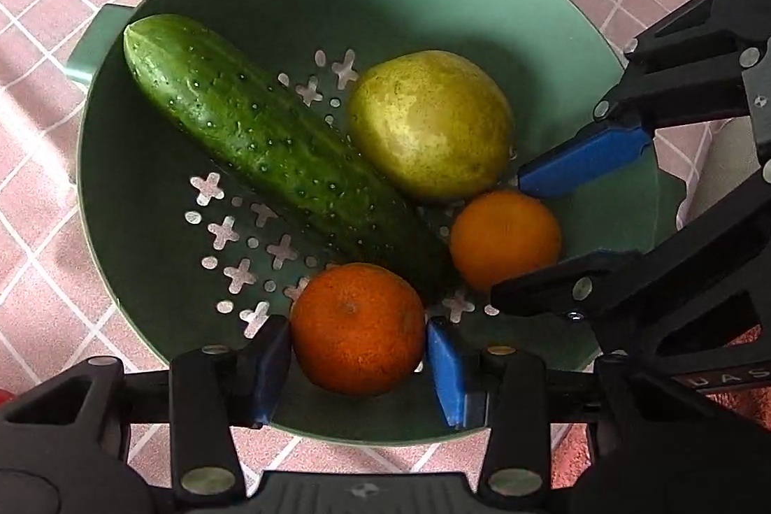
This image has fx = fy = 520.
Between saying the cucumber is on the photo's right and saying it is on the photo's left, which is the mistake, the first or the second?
the first
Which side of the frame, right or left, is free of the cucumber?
right
